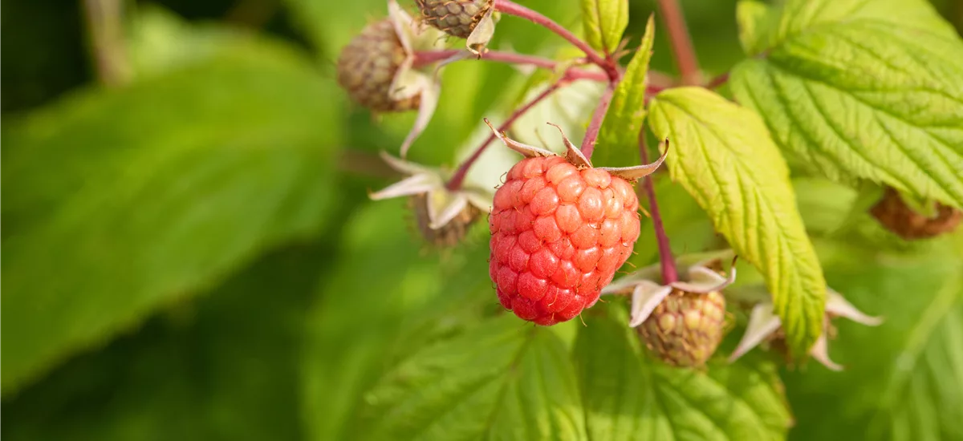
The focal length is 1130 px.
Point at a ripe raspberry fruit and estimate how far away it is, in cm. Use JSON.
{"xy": [560, 232], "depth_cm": 13.7}
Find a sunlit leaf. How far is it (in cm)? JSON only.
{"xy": [745, 197], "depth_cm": 14.8}
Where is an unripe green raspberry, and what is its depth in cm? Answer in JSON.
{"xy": [374, 68], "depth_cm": 16.4}
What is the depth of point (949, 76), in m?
0.153
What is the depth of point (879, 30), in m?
0.161
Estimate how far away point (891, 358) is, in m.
0.212
